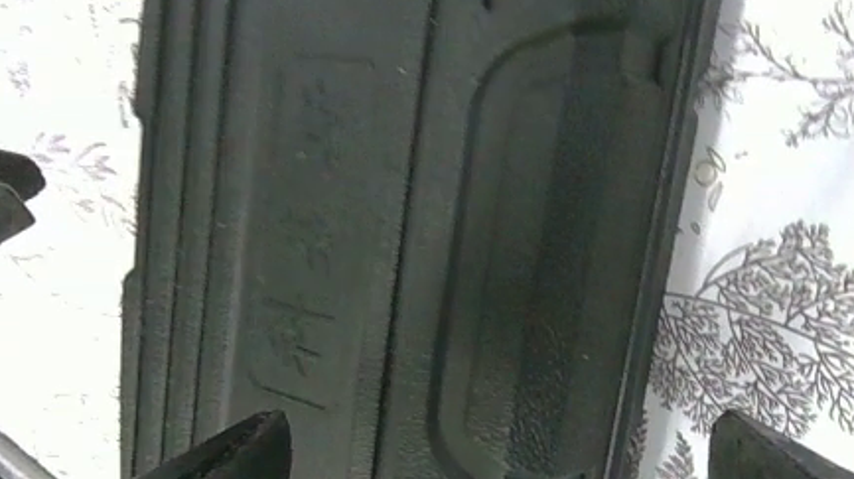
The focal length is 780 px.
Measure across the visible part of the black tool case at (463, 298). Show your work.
Physical span ≈ 13.7 cm
Edge pixels: (137, 263), (655, 319)
Span in pixels = √((655 − 137)² + (319 − 263)²) = 521 px
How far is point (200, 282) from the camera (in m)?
0.20
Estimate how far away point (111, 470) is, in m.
0.33
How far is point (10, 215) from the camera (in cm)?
20.2
